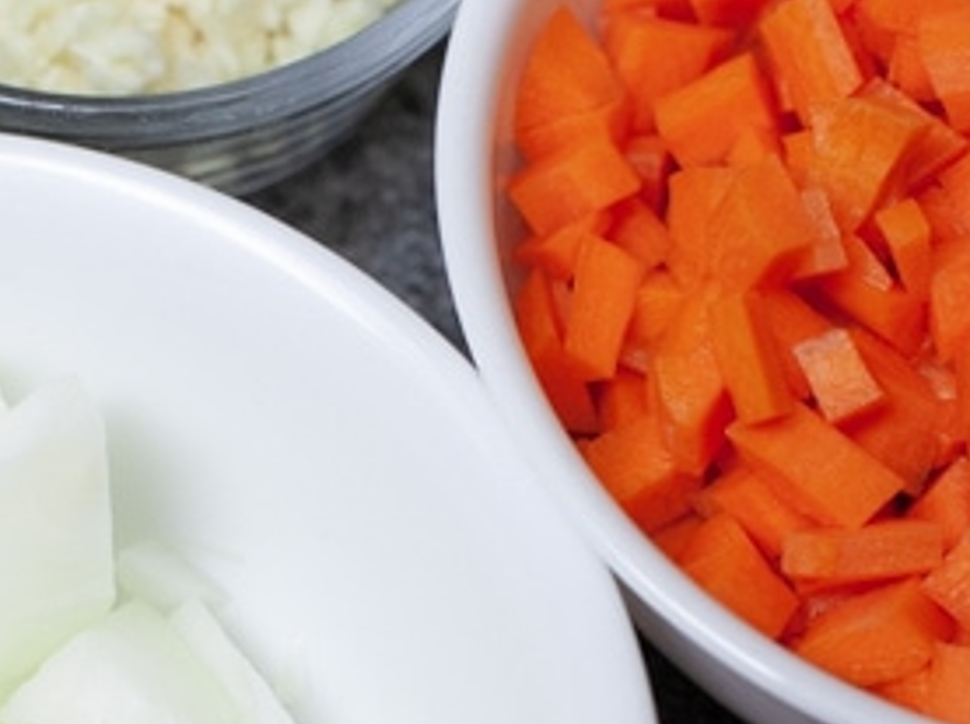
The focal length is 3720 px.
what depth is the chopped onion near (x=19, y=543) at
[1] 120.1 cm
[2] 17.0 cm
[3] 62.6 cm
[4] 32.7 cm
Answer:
[4] 32.7 cm
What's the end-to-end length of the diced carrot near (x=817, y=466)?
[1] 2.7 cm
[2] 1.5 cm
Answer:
[2] 1.5 cm
